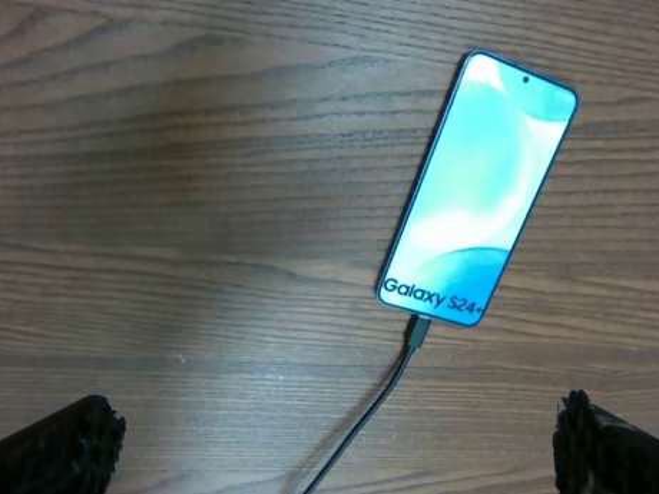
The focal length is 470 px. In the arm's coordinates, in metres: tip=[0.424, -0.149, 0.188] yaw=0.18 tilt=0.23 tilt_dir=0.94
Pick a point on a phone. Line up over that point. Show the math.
Phone: pixel (509, 112)
Where the gripper would land: (289, 218)
Offset right in the image ≈ 0.130 m
Offset up in the image ≈ 0.065 m
Image right, in the arm's axes = (cos(yaw), sin(yaw)) = (cos(0.18), sin(0.18)) = (0.984, 0.179)
Image up, in the arm's axes = (-sin(yaw), cos(yaw)) = (-0.179, 0.984)
Move = offset right * image right + offset up * image up = 0.130 * (0.984, 0.179) + 0.065 * (-0.179, 0.984) = (0.116, 0.087) m
New position = tip + move = (0.424, -0.149) + (0.116, 0.087) = (0.540, -0.062) m
Length of the move = sqrt(0.116^2 + 0.087^2) = 0.145 m
Lined up before moving (within 0.02 m)? 0.145 >= 0.02, so no
